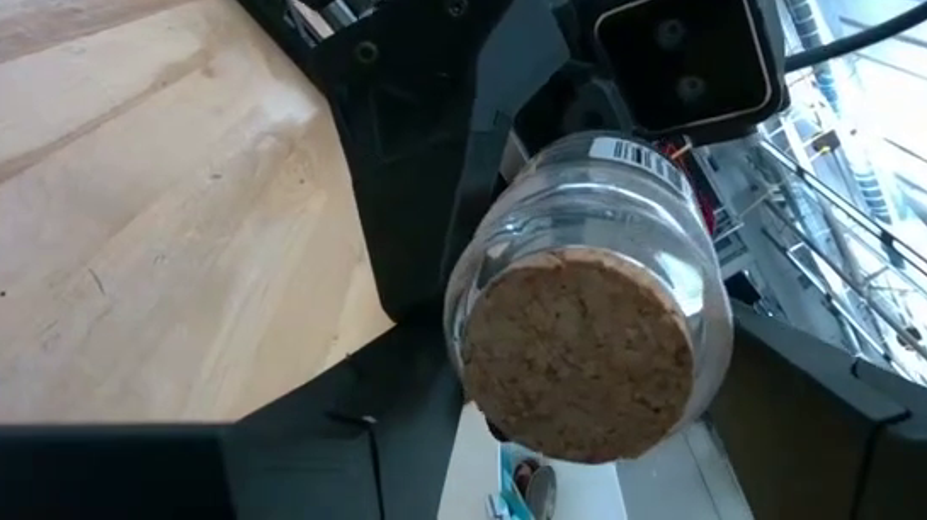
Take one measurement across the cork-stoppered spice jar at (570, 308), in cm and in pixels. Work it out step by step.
Real size ≈ 4.2 cm
Opposite edges: (450, 355), (713, 253)
Size in the image = √((713 - 450)² + (355 - 253)²) = 282 px
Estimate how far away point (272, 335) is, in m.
0.334
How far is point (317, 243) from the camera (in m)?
0.430
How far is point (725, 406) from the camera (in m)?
0.091
